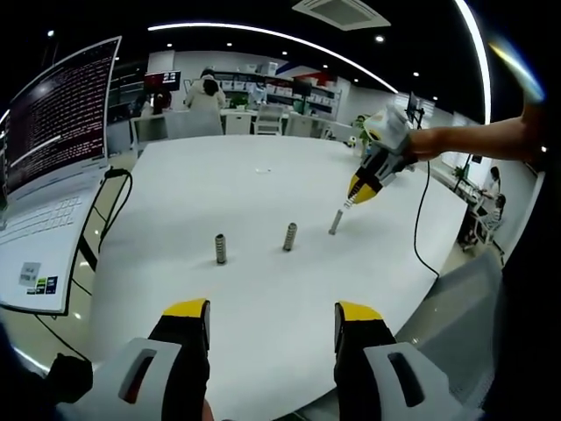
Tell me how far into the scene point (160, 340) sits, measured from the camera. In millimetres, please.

Roughly 55 millimetres.

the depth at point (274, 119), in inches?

Roughly 113.0 inches.

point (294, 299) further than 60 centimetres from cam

No.

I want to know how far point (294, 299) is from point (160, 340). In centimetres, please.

Roughly 22.3 centimetres.

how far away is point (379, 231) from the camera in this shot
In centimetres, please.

Roughly 42.7 centimetres.

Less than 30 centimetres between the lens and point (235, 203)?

No.

